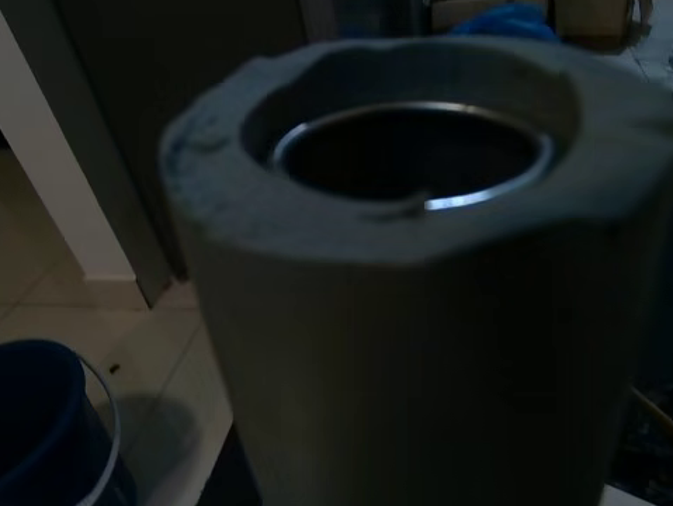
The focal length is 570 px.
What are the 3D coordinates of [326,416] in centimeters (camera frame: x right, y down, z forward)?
(-0.1, 1.7, 6.1)

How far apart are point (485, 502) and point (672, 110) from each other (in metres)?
0.052

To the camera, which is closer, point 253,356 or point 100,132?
point 253,356

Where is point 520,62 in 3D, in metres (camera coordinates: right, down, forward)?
(0.025, -0.025, 0.076)

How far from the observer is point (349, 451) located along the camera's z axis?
0.208 feet

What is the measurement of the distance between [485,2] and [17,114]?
1.092m

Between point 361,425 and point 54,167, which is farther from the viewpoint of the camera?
point 54,167

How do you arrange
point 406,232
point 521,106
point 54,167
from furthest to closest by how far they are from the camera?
point 54,167
point 521,106
point 406,232

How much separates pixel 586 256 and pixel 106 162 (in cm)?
106.0

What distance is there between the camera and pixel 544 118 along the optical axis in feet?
0.233

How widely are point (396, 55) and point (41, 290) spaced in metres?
1.373

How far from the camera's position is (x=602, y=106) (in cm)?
6.4

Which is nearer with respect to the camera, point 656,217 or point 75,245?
point 656,217

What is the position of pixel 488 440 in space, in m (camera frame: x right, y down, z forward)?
(0.018, 0.022, 0.067)

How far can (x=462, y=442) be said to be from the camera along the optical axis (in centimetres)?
6.4

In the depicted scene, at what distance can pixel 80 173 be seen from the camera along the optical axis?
0.981m

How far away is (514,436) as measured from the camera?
2.75 inches

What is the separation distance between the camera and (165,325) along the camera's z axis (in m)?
1.107

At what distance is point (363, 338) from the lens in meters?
0.054

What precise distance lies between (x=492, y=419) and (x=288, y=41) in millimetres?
858

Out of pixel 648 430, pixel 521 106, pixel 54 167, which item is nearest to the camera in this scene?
pixel 521 106

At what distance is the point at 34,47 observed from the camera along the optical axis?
2.909 ft

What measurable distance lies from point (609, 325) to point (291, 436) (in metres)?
0.036
